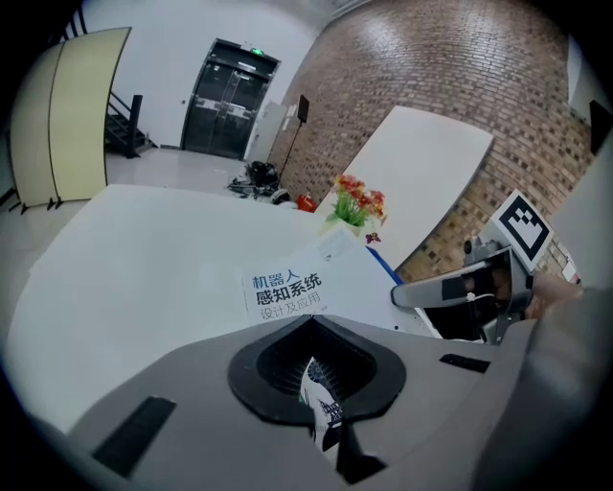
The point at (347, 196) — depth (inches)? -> 13.8 in
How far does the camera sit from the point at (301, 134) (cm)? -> 227.0 cm
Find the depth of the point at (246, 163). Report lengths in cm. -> 394.8 cm
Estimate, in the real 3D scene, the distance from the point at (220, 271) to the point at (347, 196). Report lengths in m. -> 0.321 m
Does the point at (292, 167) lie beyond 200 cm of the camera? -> Yes
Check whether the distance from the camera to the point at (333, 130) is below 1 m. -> No
